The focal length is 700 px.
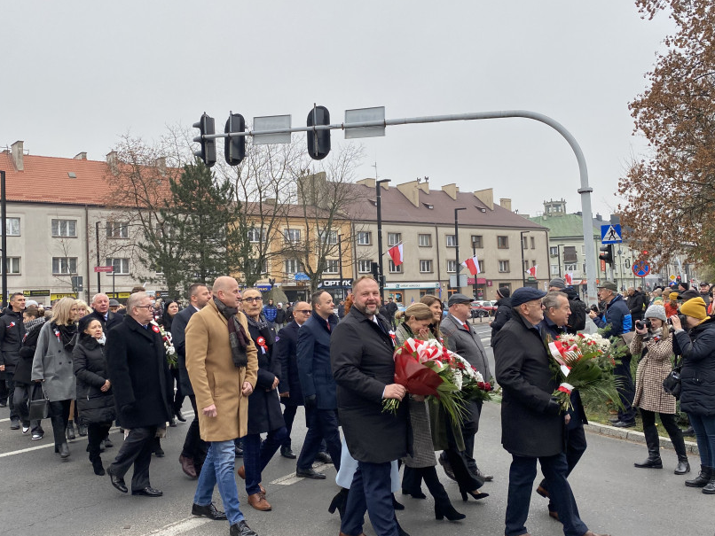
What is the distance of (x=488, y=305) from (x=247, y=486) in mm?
51634

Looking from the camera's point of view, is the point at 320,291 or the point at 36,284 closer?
the point at 320,291

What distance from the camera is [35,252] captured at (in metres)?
54.5

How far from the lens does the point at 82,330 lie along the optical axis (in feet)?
26.7

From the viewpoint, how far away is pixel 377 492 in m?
4.91

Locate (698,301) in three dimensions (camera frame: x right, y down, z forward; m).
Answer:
(3.24, 0.32, 6.78)

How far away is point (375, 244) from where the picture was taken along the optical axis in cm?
6926

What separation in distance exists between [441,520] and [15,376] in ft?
22.0

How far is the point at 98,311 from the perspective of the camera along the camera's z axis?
345 inches

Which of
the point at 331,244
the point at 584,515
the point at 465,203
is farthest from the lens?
the point at 465,203

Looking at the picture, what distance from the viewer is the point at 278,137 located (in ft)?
45.0

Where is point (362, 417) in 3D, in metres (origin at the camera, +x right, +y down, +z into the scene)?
(0.03, 1.06, 4.96)

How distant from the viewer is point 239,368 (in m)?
5.78

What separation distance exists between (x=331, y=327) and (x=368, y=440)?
2.80 m

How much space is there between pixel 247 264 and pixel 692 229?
921 inches

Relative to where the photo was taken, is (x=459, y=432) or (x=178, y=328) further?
(x=178, y=328)

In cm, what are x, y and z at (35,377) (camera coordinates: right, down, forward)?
(-403, 138, 865)

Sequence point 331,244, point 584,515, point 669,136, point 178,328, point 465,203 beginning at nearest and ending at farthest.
point 584,515 → point 178,328 → point 669,136 → point 331,244 → point 465,203

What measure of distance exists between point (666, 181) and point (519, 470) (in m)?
17.9

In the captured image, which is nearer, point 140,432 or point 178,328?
point 140,432

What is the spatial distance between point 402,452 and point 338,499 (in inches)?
49.9

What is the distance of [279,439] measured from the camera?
22.8ft

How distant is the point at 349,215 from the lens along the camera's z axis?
64.3 metres
